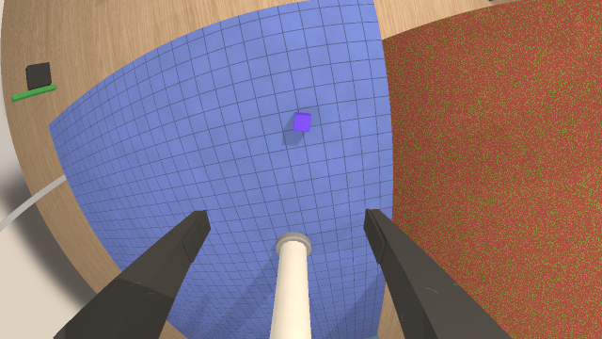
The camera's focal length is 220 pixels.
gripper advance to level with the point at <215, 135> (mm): 316
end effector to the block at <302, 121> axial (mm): 285
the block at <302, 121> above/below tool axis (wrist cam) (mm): up by 13
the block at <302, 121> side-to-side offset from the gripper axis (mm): right by 14
